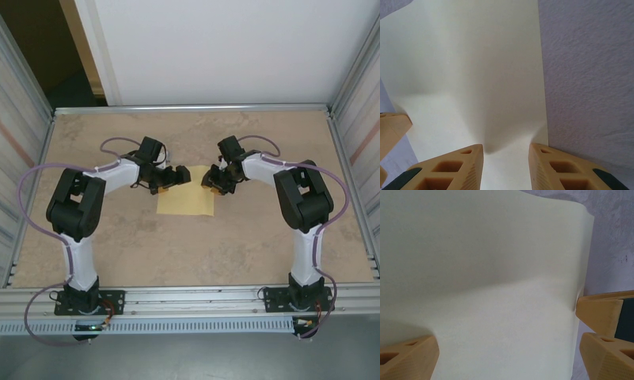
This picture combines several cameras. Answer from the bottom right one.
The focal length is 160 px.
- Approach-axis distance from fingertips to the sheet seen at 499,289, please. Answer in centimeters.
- Measured along the approach axis, the fingertips are short of the sheet seen at 499,289 by 3.1 cm.
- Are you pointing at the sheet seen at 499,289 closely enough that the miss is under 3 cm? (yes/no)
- Yes
